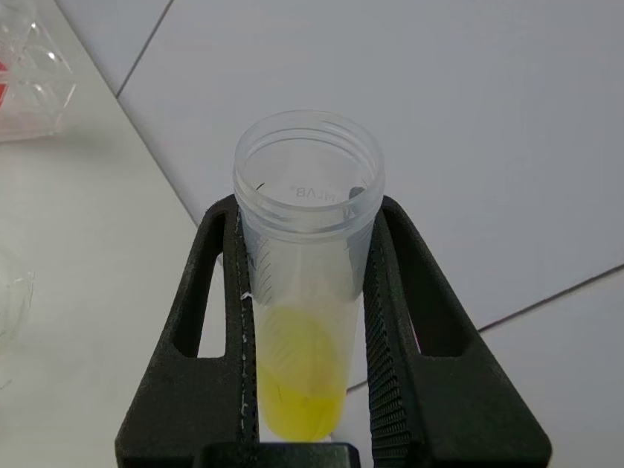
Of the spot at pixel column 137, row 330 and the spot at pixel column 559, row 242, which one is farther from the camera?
the spot at pixel column 137, row 330
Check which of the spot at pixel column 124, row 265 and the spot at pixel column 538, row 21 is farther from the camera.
the spot at pixel column 124, row 265
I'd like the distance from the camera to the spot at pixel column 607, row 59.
295 mm
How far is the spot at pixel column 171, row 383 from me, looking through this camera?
76 mm
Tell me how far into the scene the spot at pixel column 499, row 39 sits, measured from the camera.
320 mm
